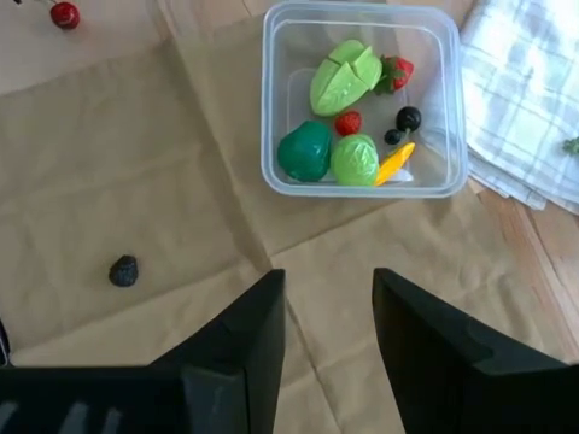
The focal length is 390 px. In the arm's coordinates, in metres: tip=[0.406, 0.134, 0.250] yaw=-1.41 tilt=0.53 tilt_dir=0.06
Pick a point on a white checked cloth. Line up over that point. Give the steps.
White checked cloth: at (559, 54)
Where the gripper would land: (293, 285)
Error right in the image ≈ 0.279 m
Error up in the image ≈ 0.237 m
Image right, in the arm's axes = (cos(yaw), sin(yaw)) = (cos(-1.41), sin(-1.41)) = (0.160, -0.987)
Image up, in the arm's axes = (-sin(yaw), cos(yaw)) = (0.987, 0.160)
Move = error right × image right + error up × image up = 0.279 × (0.160, -0.987) + 0.237 × (0.987, 0.160) = (0.279, -0.237) m
Target = tip + move = (0.406, 0.134) + (0.279, -0.237) = (0.685, -0.103) m
Length of the move = √(0.279² + (-0.237)²) = 0.366 m
Lined up already (within 0.02 m)? 0.366 ≥ 0.02, so no
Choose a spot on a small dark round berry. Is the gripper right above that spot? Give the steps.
Small dark round berry: at (408, 116)
Where the gripper would land: (293, 285)
Error right in the image ≈ 0.109 m
Error up in the image ≈ 0.159 m
Image right, in the arm's axes = (cos(yaw), sin(yaw)) = (cos(-1.41), sin(-1.41)) = (0.160, -0.987)
Image up, in the arm's axes = (-sin(yaw), cos(yaw)) = (0.987, 0.160)
Move = error right × image right + error up × image up = 0.109 × (0.160, -0.987) + 0.159 × (0.987, 0.160) = (0.174, -0.082) m
Target = tip + move = (0.406, 0.134) + (0.174, -0.082) = (0.580, 0.052) m
Length of the move = √(0.174² + (-0.082)²) = 0.192 m
Lined up (within 0.02 m)? 0.192 ≥ 0.02, so no
